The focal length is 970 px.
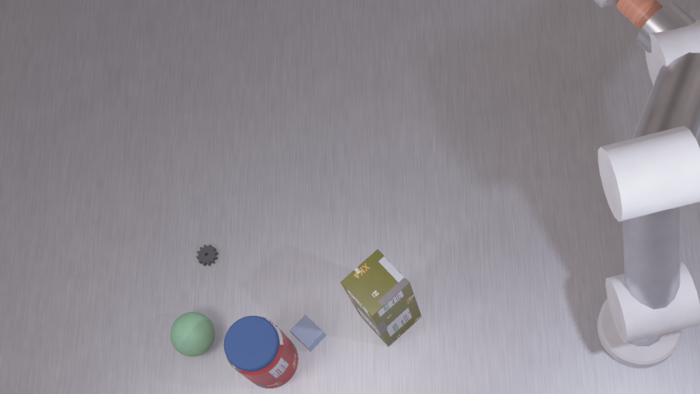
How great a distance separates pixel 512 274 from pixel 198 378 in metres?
0.52

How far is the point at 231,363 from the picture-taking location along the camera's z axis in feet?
4.64

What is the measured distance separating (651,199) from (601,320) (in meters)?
0.38

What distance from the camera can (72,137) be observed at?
173.4cm

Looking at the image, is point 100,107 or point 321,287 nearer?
point 321,287

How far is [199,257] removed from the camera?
1600 millimetres

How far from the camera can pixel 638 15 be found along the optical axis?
128.4 cm

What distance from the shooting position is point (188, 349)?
149.8cm

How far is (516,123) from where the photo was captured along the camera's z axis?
161.0 centimetres

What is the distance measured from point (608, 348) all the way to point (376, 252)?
37.9 centimetres

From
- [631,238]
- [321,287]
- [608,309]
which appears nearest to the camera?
[631,238]

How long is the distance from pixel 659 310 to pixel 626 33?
56.7 cm

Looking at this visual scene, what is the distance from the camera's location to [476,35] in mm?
1681

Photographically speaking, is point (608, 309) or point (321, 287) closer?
point (608, 309)

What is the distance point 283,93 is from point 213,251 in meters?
0.31

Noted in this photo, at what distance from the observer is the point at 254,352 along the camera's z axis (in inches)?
54.99

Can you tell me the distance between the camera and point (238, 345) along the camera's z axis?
55.30 inches

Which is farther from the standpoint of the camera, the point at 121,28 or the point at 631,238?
the point at 121,28

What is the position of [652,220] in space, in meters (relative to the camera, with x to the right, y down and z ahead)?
(0.359, 0.027, 1.147)

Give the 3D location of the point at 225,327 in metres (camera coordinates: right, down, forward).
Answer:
(-0.201, 0.210, 1.561)

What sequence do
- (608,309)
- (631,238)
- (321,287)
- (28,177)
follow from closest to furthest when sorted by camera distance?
(631,238) → (608,309) → (321,287) → (28,177)

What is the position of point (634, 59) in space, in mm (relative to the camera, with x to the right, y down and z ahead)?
(476, -229, 1618)

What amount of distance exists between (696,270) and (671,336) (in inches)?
5.00
